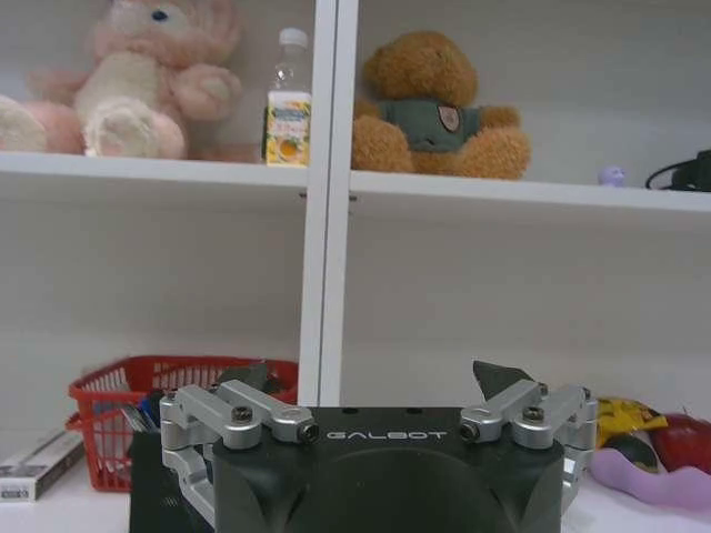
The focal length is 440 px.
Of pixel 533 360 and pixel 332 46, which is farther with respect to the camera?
pixel 533 360

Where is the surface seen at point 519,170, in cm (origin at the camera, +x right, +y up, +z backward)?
(16.9, 9.8, -43.1)

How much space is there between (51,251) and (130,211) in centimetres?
12.3

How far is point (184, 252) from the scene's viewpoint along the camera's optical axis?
1.992 feet

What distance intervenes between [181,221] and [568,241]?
1.840 ft

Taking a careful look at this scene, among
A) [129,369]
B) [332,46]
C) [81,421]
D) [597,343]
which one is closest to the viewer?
[332,46]

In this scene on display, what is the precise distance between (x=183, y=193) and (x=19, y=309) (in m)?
0.349

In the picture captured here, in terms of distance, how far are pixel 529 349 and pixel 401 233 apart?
25.7 centimetres

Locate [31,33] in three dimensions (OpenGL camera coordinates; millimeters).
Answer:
(-440, 324, -592)

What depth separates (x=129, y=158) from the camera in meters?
0.397

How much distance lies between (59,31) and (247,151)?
0.326 metres

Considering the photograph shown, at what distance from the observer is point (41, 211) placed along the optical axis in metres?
0.596

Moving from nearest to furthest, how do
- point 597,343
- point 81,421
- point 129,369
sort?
point 81,421, point 129,369, point 597,343

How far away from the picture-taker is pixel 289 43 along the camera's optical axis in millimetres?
482

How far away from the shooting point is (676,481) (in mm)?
450

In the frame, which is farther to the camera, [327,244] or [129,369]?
[129,369]

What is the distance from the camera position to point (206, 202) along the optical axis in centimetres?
51.5

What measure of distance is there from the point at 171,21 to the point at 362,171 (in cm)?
30.6

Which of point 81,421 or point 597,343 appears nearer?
point 81,421

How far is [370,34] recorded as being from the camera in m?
0.617

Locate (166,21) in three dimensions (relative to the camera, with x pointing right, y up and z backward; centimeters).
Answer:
(-21.5, 28.8, -49.9)

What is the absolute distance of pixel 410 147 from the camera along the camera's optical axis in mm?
527

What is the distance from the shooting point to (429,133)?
1.727 ft
